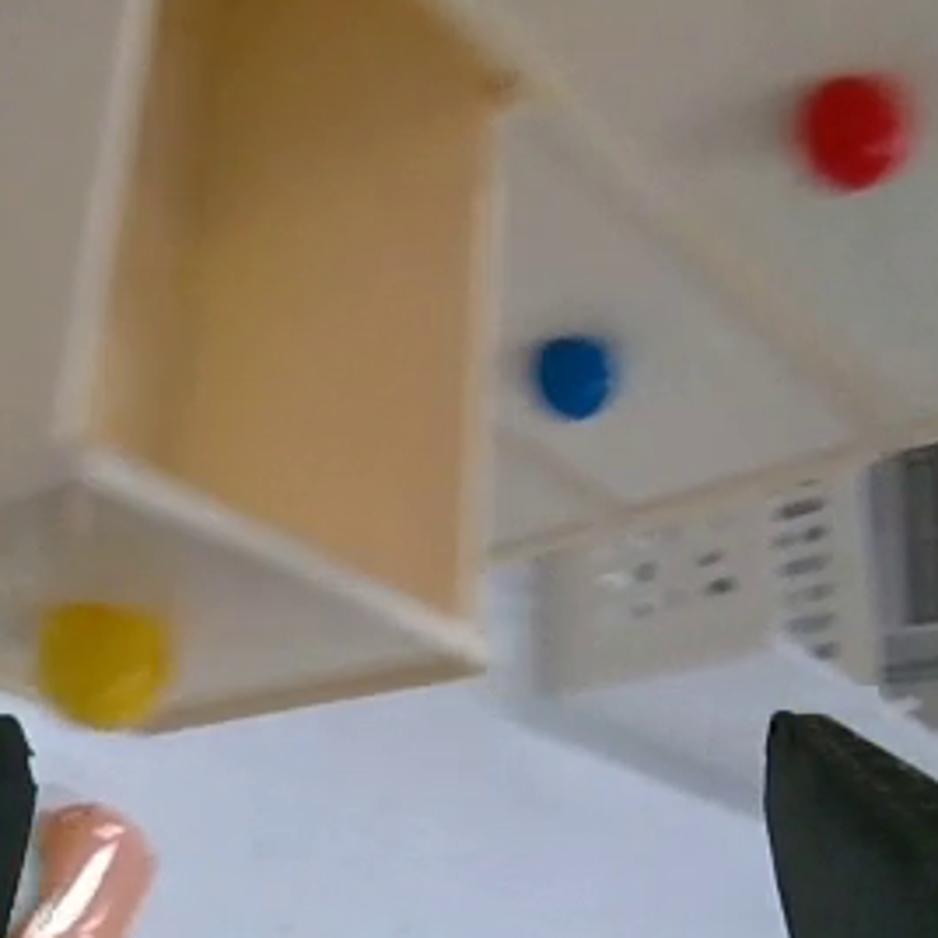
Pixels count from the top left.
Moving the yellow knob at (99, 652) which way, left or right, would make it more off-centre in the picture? left
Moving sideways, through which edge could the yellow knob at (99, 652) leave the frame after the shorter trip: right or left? left
